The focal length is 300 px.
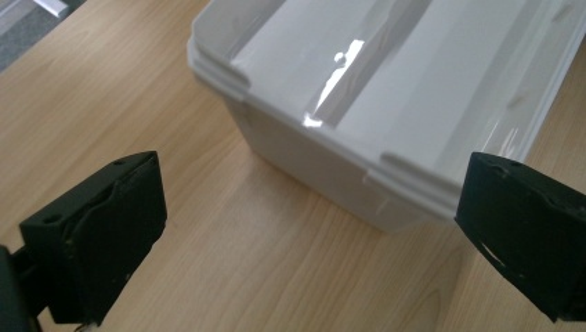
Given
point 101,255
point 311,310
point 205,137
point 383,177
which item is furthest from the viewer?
point 205,137

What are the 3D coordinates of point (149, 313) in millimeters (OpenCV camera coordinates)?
(-115, 118, 238)

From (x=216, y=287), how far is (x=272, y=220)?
0.070m

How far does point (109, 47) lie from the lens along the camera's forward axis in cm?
34.5

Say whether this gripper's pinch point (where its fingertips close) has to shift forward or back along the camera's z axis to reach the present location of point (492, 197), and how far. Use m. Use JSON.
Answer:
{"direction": "back", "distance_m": 0.037}

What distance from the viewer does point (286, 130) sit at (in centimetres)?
17.8

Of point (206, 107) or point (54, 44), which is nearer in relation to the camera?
point (206, 107)

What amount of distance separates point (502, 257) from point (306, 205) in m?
0.194

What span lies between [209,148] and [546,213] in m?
0.264

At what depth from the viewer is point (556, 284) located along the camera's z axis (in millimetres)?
61

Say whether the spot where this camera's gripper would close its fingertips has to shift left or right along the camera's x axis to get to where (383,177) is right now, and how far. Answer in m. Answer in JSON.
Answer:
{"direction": "right", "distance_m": 0.036}

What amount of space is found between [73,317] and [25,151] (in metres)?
0.334

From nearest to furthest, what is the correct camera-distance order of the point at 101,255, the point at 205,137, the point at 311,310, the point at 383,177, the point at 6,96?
1. the point at 101,255
2. the point at 383,177
3. the point at 311,310
4. the point at 205,137
5. the point at 6,96

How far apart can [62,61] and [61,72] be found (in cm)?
1.6

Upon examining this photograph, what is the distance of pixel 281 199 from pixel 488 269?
176 millimetres

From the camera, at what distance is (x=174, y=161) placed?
0.286 meters

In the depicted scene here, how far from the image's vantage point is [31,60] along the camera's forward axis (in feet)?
1.132

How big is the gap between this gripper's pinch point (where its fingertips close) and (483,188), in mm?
52

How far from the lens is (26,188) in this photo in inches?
11.19

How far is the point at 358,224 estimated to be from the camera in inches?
10.01

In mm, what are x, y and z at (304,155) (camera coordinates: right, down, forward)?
(8, -7, 201)

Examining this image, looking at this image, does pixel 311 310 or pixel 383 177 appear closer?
pixel 383 177

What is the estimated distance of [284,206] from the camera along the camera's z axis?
26.3cm

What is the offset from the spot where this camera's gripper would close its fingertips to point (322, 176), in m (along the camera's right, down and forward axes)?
(0.011, 0.005, 0.104)

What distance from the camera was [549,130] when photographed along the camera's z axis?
275 millimetres

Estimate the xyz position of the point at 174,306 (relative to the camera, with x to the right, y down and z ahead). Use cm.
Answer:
(-9.5, 11.2, 23.9)

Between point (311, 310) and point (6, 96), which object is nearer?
point (311, 310)
